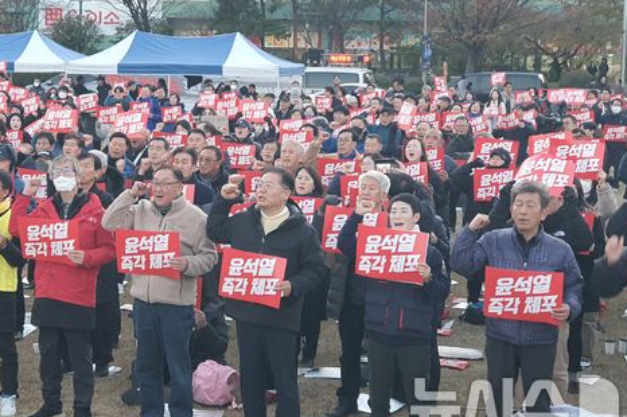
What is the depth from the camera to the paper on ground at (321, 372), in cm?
962.5
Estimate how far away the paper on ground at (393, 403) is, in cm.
860.5
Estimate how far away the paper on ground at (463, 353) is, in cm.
1020.3
